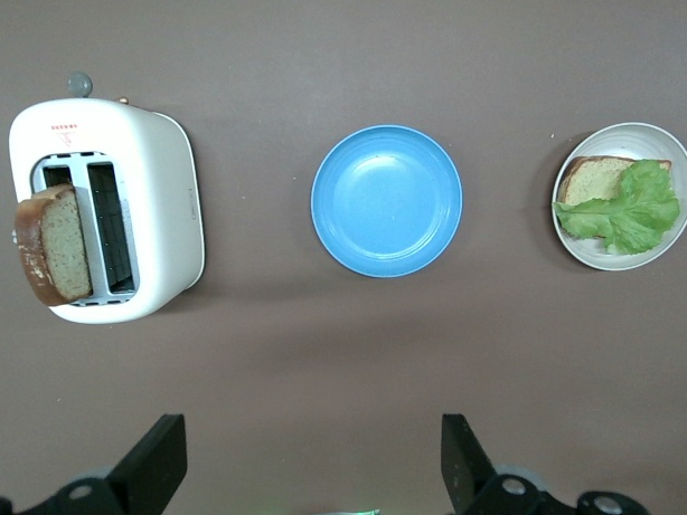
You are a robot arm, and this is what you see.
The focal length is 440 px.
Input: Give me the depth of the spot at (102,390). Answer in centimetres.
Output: 62.4 cm
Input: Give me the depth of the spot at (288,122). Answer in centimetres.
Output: 56.6 cm
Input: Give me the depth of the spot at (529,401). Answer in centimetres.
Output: 65.6 cm
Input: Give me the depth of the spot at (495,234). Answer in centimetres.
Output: 60.7 cm
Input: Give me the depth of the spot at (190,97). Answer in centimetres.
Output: 55.4 cm
